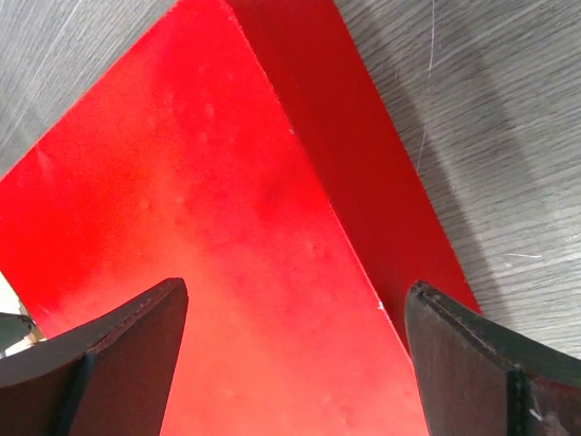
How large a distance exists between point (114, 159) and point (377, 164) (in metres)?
0.10

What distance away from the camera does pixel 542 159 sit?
16.4 cm

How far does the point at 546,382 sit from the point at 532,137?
123mm

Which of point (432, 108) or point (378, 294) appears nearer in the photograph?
point (378, 294)

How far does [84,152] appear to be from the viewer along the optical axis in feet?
0.64

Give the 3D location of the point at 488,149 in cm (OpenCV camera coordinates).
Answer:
(7.5, -2.6, 17.3)

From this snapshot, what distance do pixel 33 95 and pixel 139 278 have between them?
0.19 metres

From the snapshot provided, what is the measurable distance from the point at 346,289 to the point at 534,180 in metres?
0.08

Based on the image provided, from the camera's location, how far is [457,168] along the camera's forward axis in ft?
0.60

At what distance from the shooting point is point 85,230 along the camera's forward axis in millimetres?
223

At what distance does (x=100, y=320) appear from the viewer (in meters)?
0.11

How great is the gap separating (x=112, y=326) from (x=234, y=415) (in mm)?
141

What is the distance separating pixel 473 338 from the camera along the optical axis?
92 mm

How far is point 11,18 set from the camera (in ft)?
0.98

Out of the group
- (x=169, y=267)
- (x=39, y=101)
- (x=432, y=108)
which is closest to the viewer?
(x=432, y=108)

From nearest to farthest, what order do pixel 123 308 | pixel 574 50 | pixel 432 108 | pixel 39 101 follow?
pixel 123 308 < pixel 574 50 < pixel 432 108 < pixel 39 101

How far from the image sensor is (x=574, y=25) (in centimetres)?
14.3

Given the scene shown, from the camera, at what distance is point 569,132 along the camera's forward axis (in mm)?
156

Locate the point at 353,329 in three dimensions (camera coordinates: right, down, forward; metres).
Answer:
(0.022, 0.039, 0.158)

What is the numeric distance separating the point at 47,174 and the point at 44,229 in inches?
1.58

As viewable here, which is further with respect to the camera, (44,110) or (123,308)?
(44,110)

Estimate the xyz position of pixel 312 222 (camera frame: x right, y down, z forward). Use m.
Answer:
(0.007, 0.002, 0.148)

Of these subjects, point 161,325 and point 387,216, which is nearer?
point 161,325
